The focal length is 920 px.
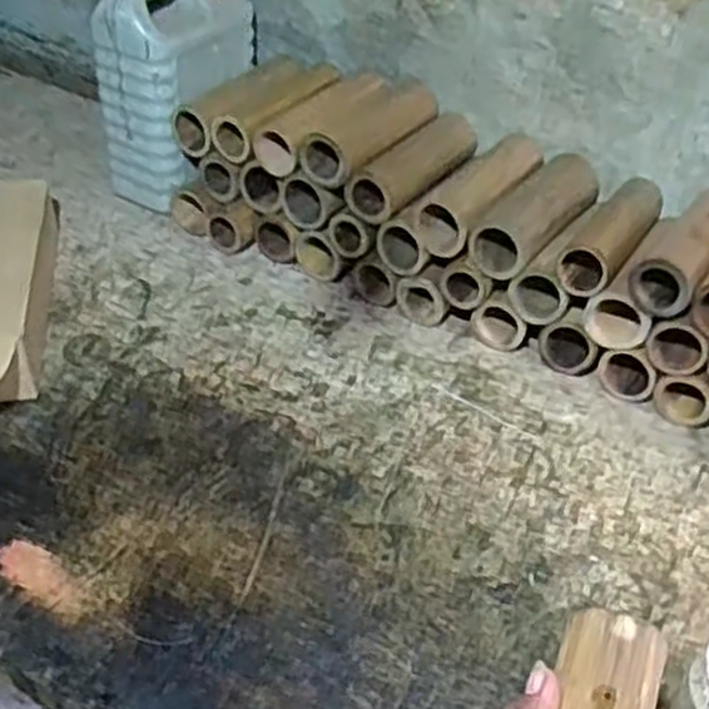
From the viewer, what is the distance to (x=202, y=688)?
0.62m

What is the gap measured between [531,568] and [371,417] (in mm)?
209

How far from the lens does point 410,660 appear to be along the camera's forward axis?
636 millimetres

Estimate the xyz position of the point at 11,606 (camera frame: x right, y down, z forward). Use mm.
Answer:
(-255, 188, 667)

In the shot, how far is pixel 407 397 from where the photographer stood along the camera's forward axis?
856 mm

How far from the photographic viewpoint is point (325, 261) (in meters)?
0.98

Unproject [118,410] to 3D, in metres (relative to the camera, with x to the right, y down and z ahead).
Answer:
(-0.216, 0.052, 0.833)

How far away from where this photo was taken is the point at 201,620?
660mm

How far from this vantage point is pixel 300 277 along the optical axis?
3.252ft

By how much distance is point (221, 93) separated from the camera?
40.61 inches

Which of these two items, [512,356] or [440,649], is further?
[512,356]

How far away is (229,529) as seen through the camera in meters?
0.73

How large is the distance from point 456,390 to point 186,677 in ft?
1.23

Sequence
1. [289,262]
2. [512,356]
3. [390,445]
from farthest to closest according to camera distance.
[289,262] > [512,356] > [390,445]

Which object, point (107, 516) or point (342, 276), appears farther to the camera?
point (342, 276)

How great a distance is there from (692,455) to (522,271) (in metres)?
0.23

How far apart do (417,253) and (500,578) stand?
346 millimetres

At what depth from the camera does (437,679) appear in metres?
0.62

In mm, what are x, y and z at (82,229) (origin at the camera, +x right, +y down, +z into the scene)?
(-310, -140, 1055)

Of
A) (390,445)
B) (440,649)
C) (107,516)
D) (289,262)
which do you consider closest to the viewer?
(440,649)

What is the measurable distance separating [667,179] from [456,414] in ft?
1.07

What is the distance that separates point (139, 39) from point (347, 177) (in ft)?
0.88

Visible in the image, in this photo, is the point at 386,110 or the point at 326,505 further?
the point at 386,110
